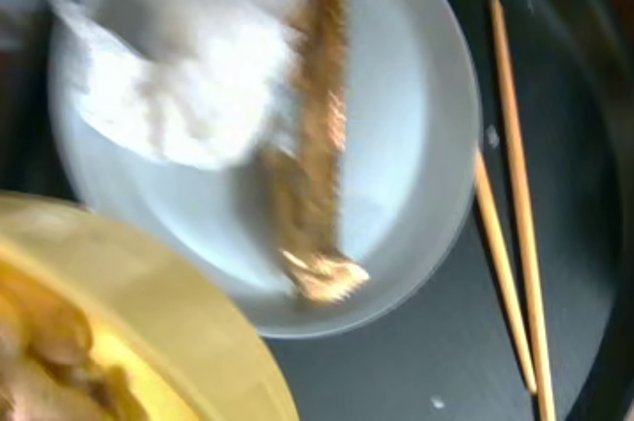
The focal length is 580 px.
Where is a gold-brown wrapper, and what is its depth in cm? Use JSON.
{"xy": [301, 154], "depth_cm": 25.2}
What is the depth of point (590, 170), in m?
0.339
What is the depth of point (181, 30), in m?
0.192
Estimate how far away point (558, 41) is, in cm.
32.2
